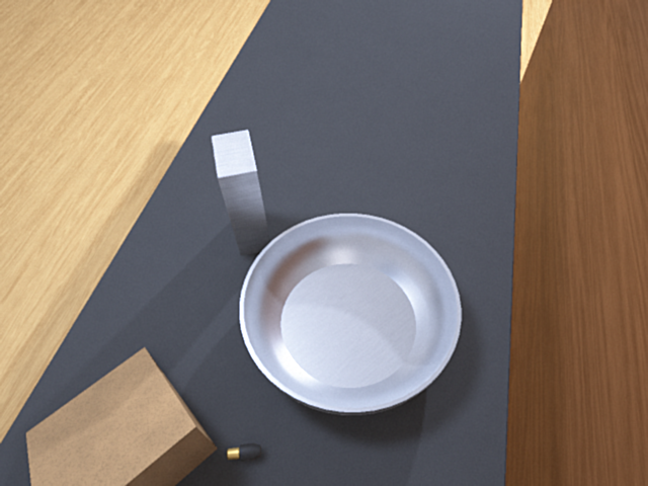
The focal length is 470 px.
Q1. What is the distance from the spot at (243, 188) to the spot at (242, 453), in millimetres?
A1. 280 mm

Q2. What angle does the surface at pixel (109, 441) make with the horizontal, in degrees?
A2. 31°

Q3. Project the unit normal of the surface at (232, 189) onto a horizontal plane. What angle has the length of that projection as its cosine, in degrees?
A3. 0°

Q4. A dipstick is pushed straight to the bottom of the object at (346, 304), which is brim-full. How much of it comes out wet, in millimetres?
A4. 54 mm

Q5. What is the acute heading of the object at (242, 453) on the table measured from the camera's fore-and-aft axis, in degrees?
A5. 86°

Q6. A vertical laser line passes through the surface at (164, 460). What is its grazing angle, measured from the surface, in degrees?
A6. 1°

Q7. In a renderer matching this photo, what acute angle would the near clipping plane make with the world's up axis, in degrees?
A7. 55°

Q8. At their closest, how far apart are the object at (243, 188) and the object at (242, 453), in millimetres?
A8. 242 mm

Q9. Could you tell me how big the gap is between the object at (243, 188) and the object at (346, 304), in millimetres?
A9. 27 mm

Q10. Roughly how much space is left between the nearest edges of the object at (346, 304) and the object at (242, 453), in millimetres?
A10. 59 mm

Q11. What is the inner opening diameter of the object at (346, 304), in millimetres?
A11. 236 mm

